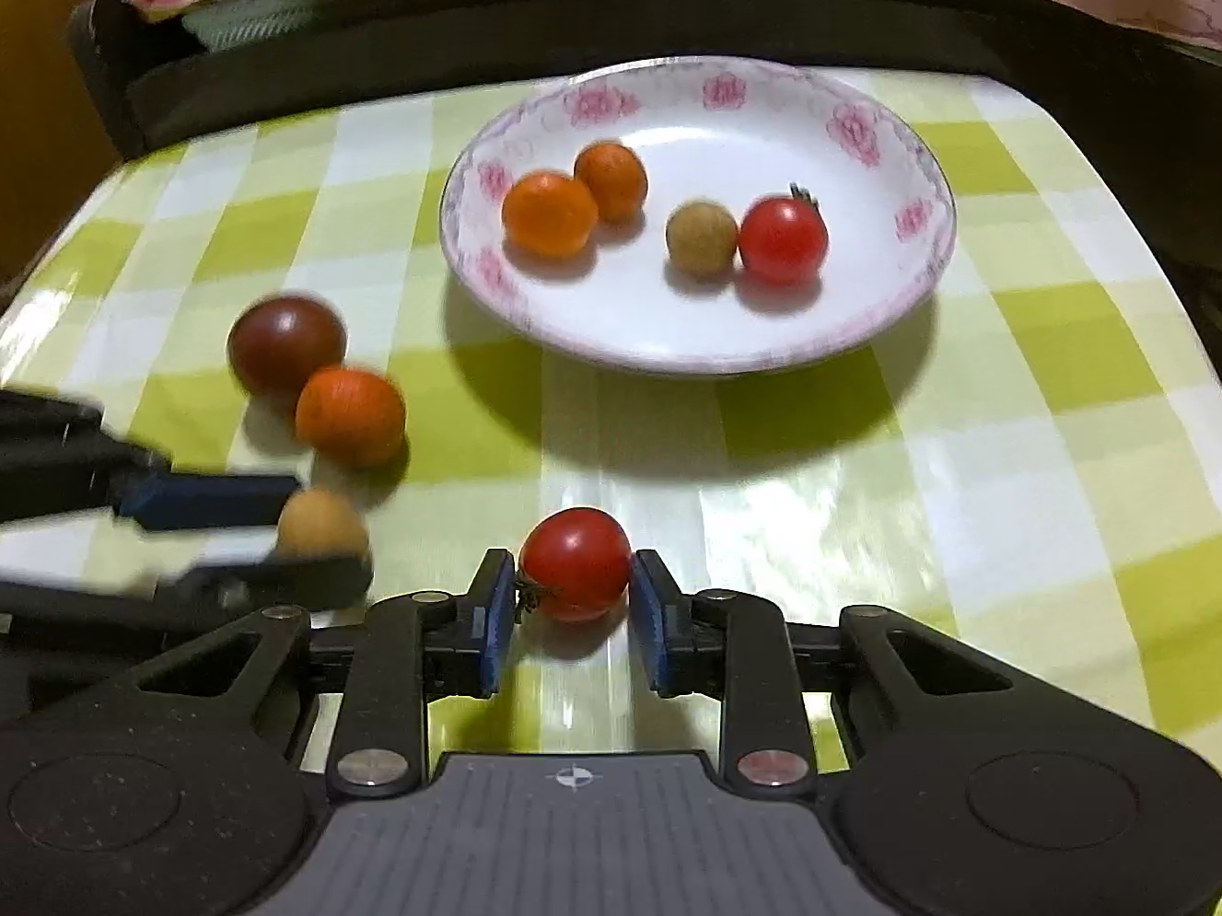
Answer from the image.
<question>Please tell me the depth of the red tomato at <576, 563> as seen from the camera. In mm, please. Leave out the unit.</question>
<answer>135</answer>
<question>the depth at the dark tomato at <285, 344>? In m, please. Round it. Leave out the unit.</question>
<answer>0.20</answer>
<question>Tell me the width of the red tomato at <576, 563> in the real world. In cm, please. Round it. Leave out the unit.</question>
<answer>2</answer>
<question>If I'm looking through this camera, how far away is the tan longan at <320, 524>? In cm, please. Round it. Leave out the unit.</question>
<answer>16</answer>
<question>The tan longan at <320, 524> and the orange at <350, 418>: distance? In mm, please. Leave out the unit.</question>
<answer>35</answer>
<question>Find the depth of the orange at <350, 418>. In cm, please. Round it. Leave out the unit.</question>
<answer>19</answer>
